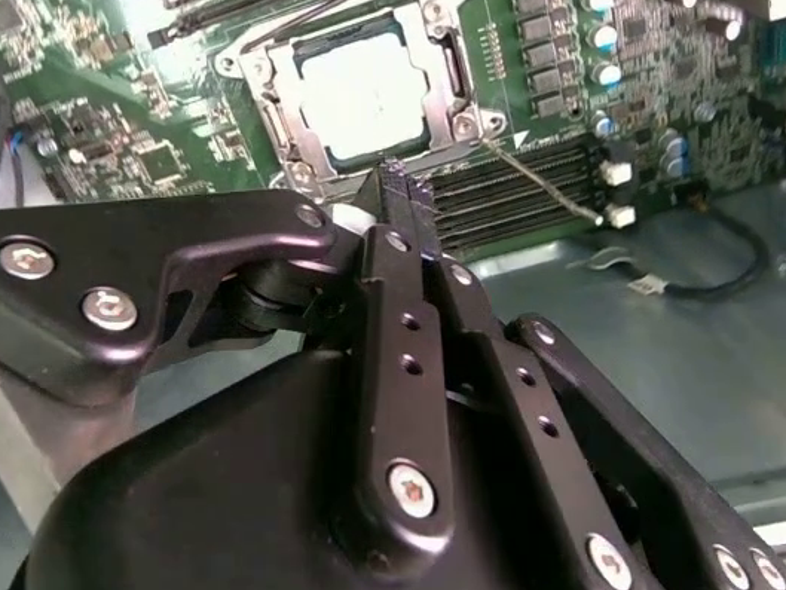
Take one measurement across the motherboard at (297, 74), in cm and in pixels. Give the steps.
Actual size ≈ 29.9 cm
Endpoints: (3, 74), (761, 74)
Size in pixels = 761 - 3 = 758 px
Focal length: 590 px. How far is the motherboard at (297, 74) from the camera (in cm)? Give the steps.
Distance = focal length × actual size / size in pixels = 590 × 29.9 / 758 = 23.3 cm
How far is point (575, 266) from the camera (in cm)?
25.4
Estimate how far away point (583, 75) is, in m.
0.229
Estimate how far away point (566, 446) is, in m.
0.080
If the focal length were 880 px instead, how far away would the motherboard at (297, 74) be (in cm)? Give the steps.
Distance = focal length × actual size / size in pixels = 880 × 29.9 / 758 = 34.7 cm
